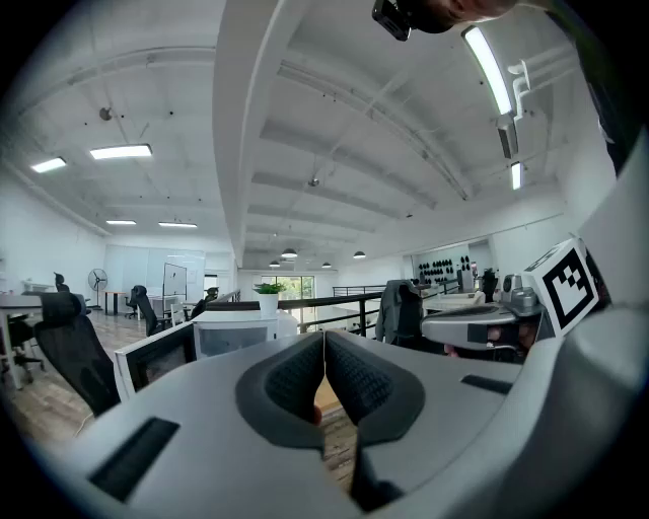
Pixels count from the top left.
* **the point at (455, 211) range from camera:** 4.66 meters.
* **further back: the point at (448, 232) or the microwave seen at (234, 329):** The point at (448, 232).
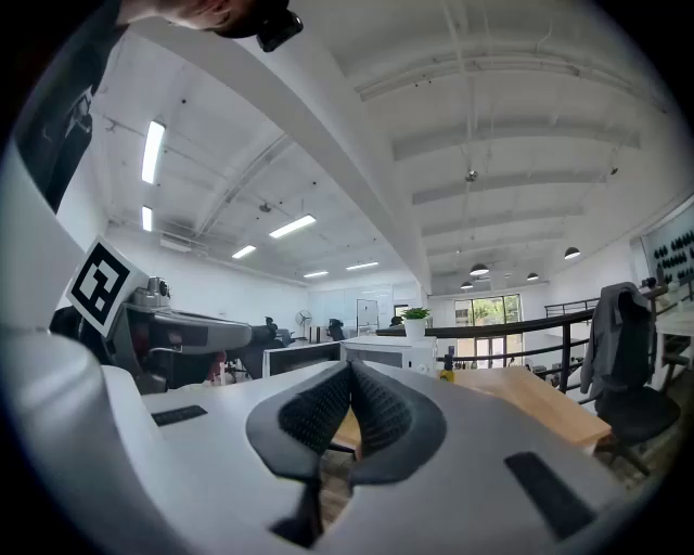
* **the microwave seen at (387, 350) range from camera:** 0.67 meters.
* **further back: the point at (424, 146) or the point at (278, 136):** The point at (424, 146).
